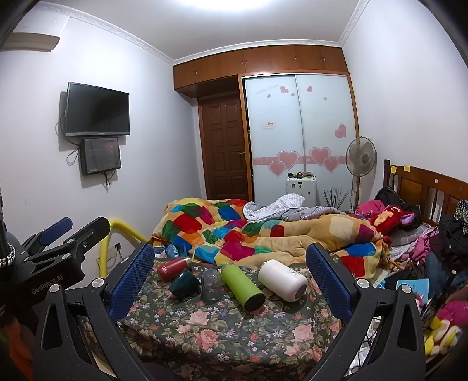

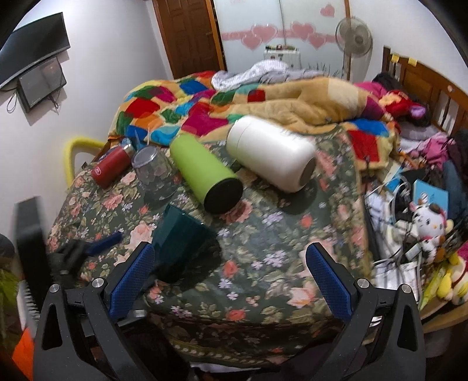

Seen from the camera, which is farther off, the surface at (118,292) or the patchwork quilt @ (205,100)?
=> the patchwork quilt @ (205,100)
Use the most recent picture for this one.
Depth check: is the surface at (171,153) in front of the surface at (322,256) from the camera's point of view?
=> no
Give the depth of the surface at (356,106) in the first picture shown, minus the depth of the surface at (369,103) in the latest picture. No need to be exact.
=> 1.3 m
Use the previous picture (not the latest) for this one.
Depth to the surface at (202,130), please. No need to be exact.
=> around 3.1 m
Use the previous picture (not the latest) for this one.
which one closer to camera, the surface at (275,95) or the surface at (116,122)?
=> the surface at (116,122)
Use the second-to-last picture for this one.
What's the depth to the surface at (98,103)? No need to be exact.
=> around 1.1 m
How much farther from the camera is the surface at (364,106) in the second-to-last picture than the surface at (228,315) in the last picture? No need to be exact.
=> 1.4 m
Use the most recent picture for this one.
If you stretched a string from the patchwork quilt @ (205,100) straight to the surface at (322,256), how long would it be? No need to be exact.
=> around 0.8 m
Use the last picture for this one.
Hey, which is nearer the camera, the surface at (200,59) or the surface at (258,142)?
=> the surface at (258,142)
